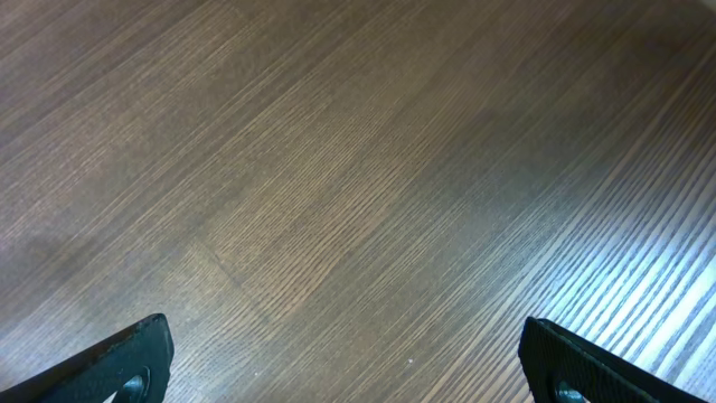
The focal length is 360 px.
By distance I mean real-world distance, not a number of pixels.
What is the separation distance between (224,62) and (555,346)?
33.5 cm

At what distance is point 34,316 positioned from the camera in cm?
28.4

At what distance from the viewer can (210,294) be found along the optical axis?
291mm

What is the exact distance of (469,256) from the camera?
302 mm

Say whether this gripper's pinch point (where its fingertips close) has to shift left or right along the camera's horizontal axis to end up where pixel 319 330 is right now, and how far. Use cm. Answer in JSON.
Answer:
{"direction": "left", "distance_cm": 2.8}

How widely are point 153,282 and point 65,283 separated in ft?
0.232

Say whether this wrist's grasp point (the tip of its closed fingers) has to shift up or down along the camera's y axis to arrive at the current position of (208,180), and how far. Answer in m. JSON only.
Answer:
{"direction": "up", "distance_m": 0.051}

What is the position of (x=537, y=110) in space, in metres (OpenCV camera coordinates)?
(0.166, -0.081, 0.327)

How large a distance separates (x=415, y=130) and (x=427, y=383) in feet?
0.684

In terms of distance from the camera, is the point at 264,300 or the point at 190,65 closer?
the point at 264,300

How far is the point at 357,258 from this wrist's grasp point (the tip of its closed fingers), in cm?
20.5

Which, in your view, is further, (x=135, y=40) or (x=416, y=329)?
(x=135, y=40)

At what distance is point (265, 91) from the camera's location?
0.323 meters

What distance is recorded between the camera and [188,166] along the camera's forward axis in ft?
1.015

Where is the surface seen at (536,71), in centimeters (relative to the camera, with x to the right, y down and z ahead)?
(16.8, -11.9, 33.4)

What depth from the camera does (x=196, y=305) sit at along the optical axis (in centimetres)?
28.9

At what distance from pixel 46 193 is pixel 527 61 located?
43.9cm

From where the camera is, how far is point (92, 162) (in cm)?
30.7

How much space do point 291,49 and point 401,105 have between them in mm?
113

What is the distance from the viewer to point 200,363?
0.923ft

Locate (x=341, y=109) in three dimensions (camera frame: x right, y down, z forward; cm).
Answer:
(-1.1, -8.0, 32.2)

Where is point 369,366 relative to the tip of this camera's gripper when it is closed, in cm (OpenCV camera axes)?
(1.2, 9.6, 18.9)

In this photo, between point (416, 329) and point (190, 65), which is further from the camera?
point (190, 65)

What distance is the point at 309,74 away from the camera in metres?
0.327

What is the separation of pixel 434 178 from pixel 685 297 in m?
0.230
